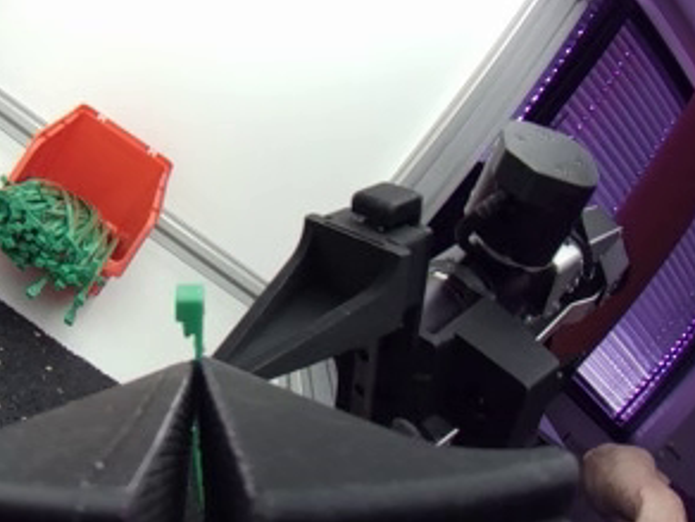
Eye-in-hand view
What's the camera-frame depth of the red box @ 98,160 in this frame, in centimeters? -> approximately 61.3 centimeters
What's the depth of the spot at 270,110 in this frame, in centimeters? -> approximately 74.9 centimeters
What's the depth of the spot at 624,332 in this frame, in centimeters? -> approximately 308.5 centimeters
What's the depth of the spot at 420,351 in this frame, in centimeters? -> approximately 22.4 centimeters
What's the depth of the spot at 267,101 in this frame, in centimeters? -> approximately 74.4 centimeters
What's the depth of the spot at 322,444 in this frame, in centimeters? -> approximately 5.6 centimeters
